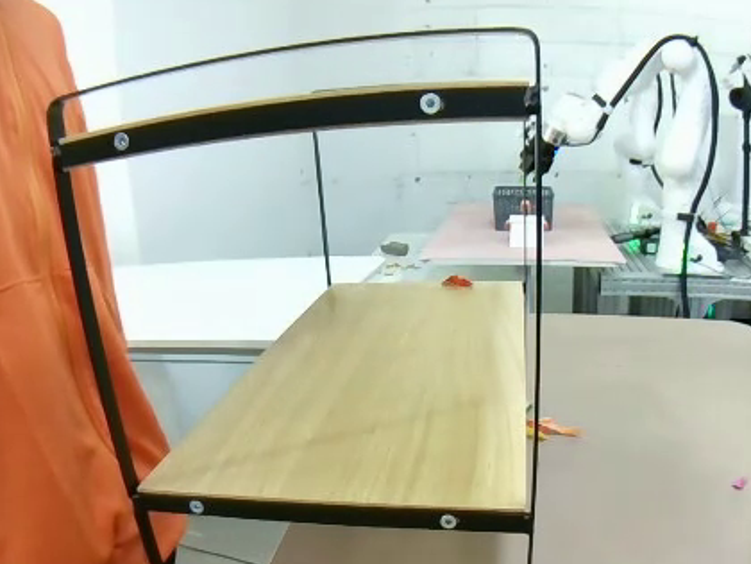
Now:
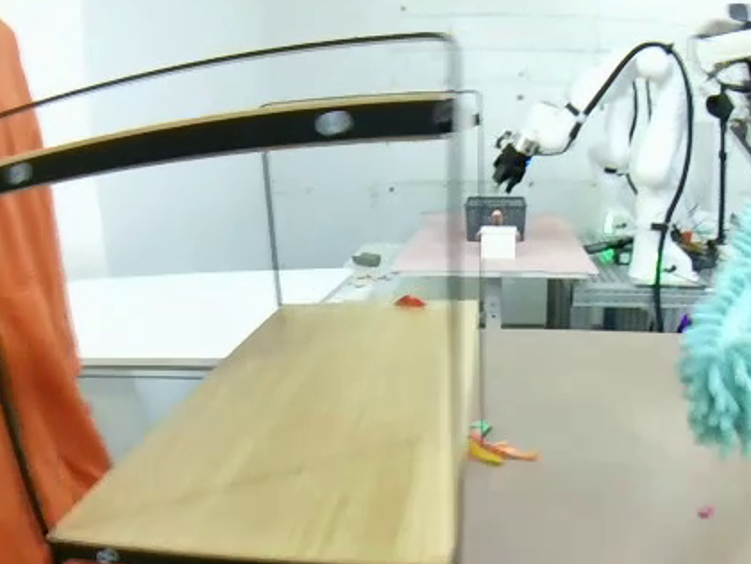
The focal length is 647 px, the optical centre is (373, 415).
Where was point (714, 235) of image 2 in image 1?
[738, 226]
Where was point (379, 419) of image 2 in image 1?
[443, 385]
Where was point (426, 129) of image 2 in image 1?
[516, 112]
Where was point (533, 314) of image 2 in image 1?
[559, 302]
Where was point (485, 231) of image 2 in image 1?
[514, 220]
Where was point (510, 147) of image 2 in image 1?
[537, 138]
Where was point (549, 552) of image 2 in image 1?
[593, 520]
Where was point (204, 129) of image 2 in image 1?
[317, 104]
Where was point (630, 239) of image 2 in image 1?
[656, 229]
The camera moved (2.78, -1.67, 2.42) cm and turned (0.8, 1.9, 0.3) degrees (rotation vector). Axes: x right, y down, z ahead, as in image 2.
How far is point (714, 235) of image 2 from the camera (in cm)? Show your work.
Same point in image 1: (738, 226)
Lens distortion: too large to triangulate
Estimated depth ≈ 217.8 cm
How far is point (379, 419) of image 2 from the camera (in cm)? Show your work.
Same point in image 1: (443, 385)
Lens distortion: small
Without the rotation = (443, 385) rotated by (-0.8, -1.9, -0.3) degrees = (421, 394)
Shift in x = 421 − 379 = 42 px
Pixels from centre = 421 − 373 = 48 px
Depth = (focal length × move right − pixels from centre × move ahead) / shift = (647 × 2.78 − 48 × 2.42) / 42 = (1798.66 − 116.16) / 42 = 1682.5 / 42 = 40.1 cm
